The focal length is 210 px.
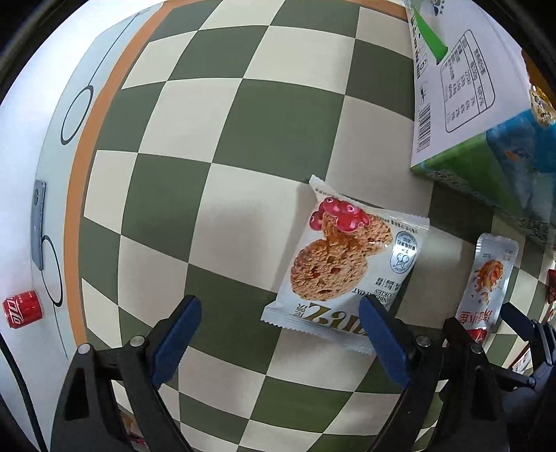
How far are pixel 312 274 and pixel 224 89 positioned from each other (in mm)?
143

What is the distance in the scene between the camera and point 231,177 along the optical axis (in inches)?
5.11

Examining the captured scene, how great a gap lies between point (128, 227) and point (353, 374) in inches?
8.31

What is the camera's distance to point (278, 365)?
13.4 cm

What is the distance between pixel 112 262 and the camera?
148mm

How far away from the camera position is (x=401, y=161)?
0.12m

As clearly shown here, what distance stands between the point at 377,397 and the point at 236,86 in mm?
271

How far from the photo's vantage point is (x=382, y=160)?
0.385 ft

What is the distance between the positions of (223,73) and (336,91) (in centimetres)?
8.8

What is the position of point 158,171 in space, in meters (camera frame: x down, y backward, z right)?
(-0.048, -0.136, -0.090)

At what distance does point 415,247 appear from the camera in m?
0.10

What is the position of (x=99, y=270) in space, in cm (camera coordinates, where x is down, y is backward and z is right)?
(3.2, -15.1, -17.4)

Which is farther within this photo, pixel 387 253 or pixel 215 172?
pixel 215 172

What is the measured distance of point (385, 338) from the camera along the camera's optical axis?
0.235 feet

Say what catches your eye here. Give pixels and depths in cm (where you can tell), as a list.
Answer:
- large blue-and-green carton (469,87)
- red cola can (22,308)
- white oat-cookie packet (344,264): 11.0 cm
- pouch (490,278)

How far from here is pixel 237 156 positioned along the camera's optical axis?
0.13m

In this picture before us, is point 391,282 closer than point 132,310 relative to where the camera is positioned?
Yes
